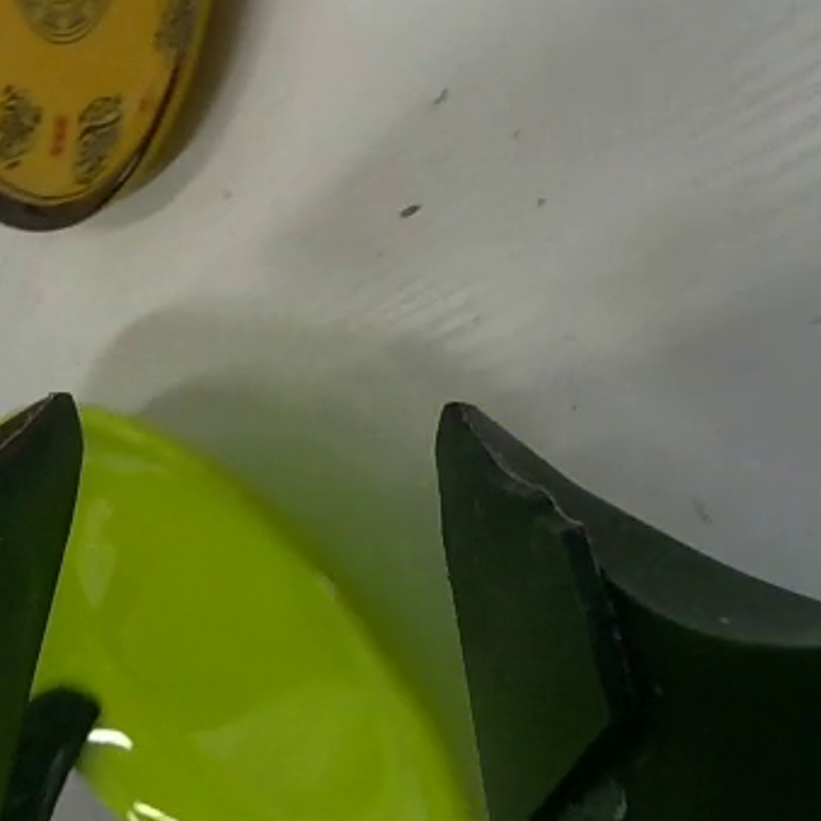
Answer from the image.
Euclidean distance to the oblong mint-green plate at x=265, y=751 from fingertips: 113 millimeters
